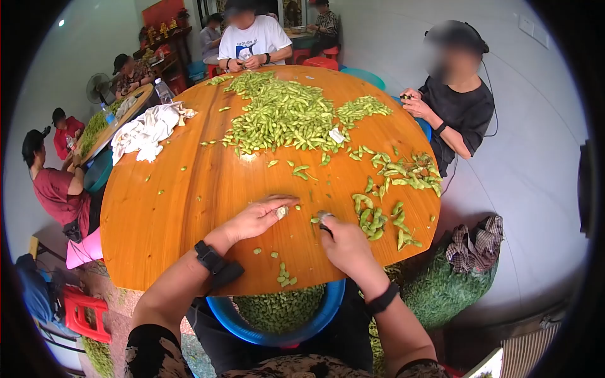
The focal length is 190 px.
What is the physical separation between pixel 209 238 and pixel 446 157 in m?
1.010

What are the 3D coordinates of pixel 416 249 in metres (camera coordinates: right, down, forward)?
(0.263, 0.136, 0.363)

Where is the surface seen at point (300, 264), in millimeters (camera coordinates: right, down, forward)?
(3, 149, 359)

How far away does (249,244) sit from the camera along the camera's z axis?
0.380 metres

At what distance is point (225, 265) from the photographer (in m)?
0.331

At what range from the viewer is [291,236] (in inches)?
15.50

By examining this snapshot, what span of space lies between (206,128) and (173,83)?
255.3cm

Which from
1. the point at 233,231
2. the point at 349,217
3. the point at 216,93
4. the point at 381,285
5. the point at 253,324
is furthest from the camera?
the point at 216,93

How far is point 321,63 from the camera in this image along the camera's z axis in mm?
1823

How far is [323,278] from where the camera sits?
343 millimetres

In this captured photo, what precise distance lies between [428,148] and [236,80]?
2.937 feet

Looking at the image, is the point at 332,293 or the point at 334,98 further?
the point at 334,98

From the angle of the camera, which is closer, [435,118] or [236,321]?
[236,321]

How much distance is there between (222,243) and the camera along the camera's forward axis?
1.030 ft

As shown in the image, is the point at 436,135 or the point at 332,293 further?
the point at 436,135

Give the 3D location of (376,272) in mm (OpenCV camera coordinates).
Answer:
(120, 130, 263)

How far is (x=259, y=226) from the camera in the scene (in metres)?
0.342

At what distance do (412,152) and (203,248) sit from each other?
61.7 centimetres

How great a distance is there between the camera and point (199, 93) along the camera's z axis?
82.0cm

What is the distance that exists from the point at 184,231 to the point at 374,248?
1.418ft

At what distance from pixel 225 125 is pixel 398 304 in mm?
702

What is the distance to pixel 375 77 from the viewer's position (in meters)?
1.507

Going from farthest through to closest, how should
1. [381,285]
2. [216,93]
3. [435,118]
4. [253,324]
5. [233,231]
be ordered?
[216,93], [435,118], [253,324], [233,231], [381,285]
